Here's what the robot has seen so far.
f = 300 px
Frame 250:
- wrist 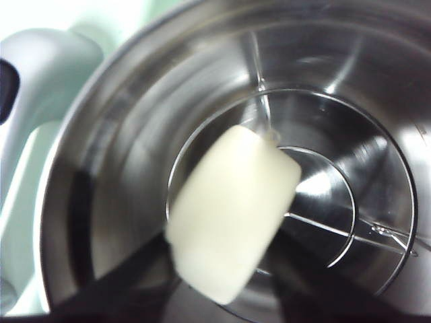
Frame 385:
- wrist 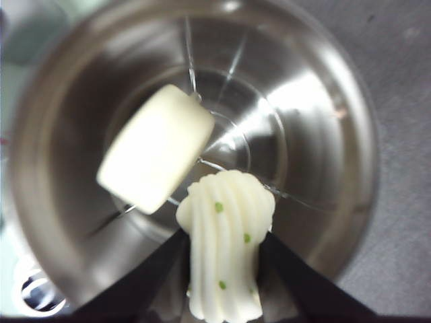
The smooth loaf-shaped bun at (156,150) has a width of 3.6 centimeters.
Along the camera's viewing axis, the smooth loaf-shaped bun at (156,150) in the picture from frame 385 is 13.7 centimeters out.
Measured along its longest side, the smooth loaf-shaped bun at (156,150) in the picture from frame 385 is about 6.2 centimeters.
